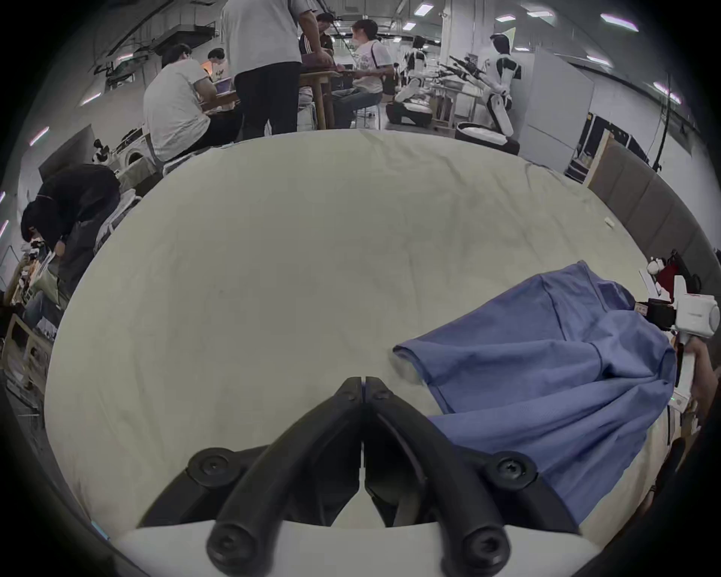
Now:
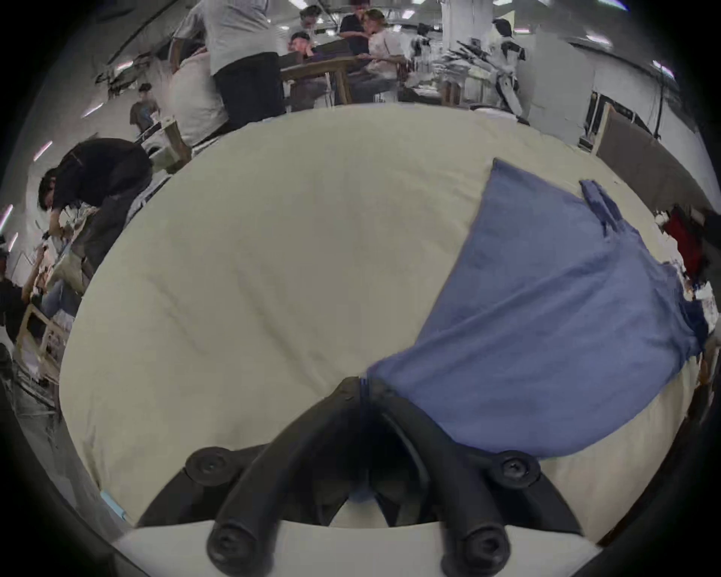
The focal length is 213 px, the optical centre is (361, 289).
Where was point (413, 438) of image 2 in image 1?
on the gripper
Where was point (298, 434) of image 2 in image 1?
on the gripper
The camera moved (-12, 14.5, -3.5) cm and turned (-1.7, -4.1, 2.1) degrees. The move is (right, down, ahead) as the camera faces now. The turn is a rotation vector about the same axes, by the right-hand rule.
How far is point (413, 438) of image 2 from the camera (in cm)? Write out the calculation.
In image 1: it moves with the camera, so can't triangulate
Estimated depth ≈ 6.4 cm
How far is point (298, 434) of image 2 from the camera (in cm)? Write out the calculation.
In image 1: it moves with the camera, so can't triangulate
Estimated depth ≈ 6.5 cm
